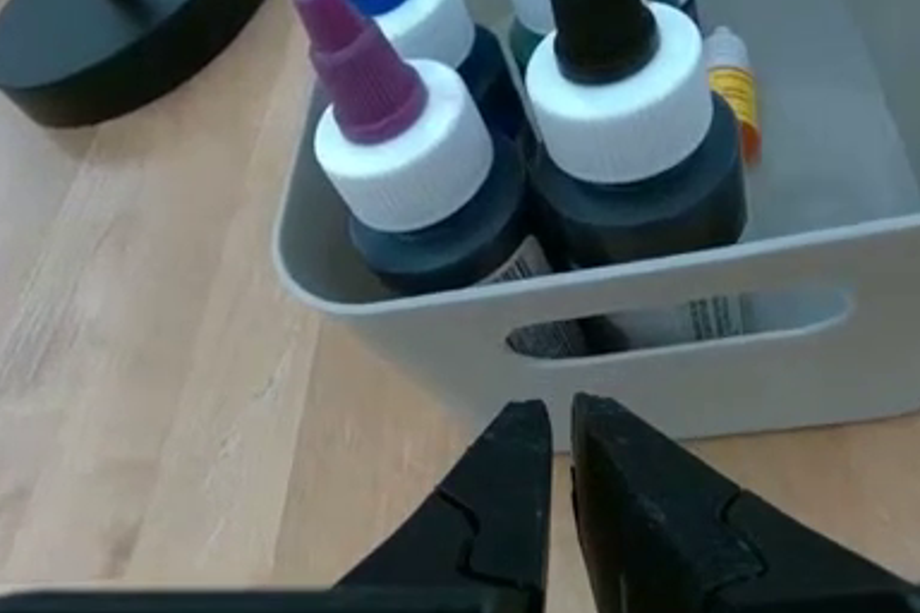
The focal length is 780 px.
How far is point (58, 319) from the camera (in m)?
0.287
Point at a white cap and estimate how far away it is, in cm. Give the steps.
Location: (408, 178)
Opposite edges: (338, 192), (475, 112)
Span in pixels = √((475 - 338)² + (192 - 112)²) = 159 px
Real span ≈ 2.6 cm
Distance from the camera = focal length × real span / span in pixels = 780 × 2.6 / 159 = 12.8 cm
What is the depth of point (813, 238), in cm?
11.4
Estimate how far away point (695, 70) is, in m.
0.115
